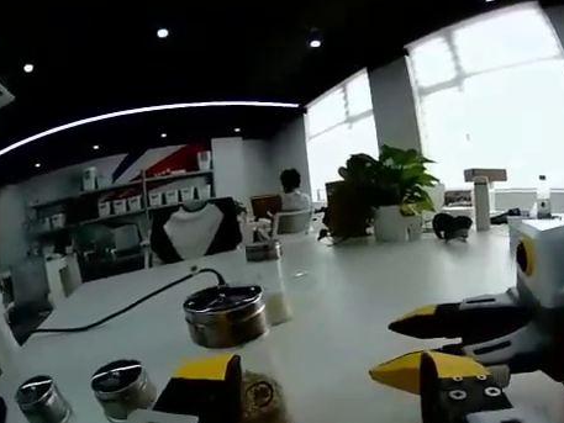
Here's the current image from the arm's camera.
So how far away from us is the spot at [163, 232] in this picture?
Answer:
I'd say 1194 millimetres.
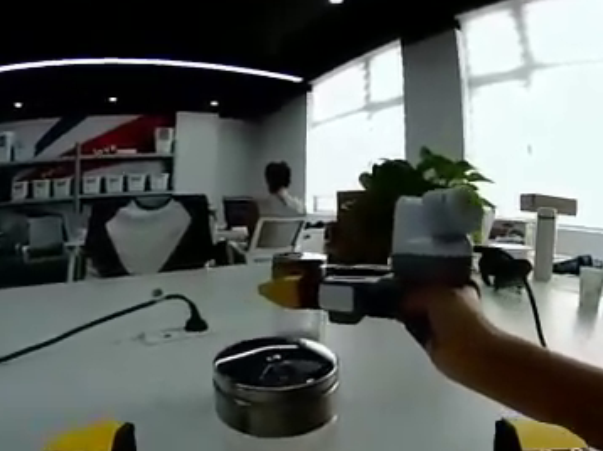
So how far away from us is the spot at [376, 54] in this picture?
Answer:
I'd say 3362 millimetres.
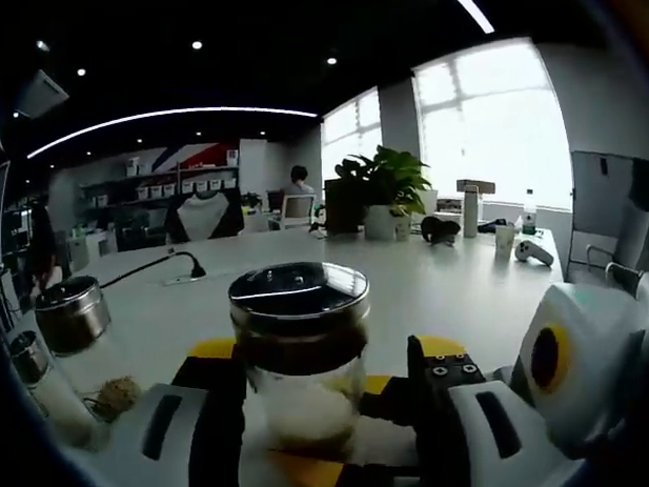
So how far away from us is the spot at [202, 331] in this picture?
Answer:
I'd say 238 millimetres.
